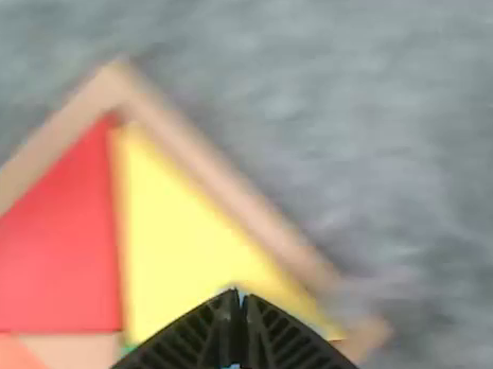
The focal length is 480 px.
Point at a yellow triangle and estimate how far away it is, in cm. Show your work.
Location: (183, 250)
Edges: (127, 337), (237, 225)
Span in the image = sqrt((237 - 127)**2 + (337 - 225)**2) = 157 px
True span ~ 5.0 cm
Depth = focal length * true span / span in the image = 480 * 5.0 / 157 = 15.3 cm
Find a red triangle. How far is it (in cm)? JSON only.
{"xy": [39, 274], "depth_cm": 14.8}
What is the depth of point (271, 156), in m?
0.161
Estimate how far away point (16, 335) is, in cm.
14.9
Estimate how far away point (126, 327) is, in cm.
15.2
